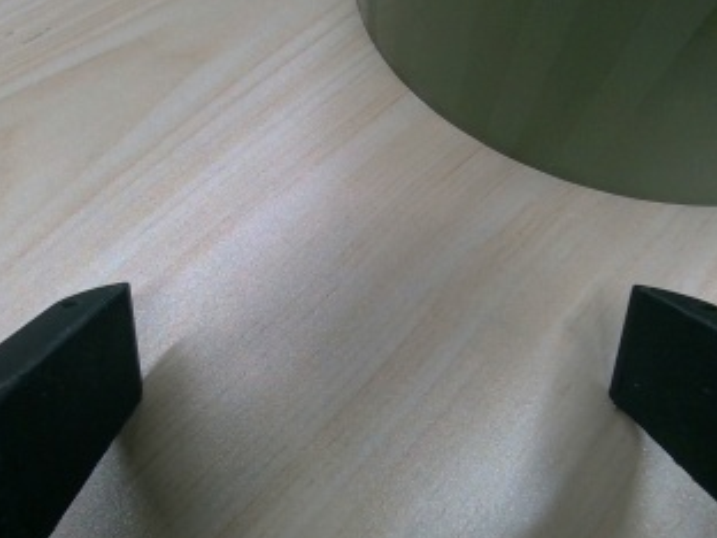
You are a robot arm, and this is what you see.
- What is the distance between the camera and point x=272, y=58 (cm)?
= 13.8
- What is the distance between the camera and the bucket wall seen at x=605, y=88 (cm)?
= 9.6
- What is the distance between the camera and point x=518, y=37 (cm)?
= 9.7
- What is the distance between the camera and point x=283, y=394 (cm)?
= 9.7
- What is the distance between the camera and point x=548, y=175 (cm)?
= 12.3
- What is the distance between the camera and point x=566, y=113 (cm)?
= 10.5
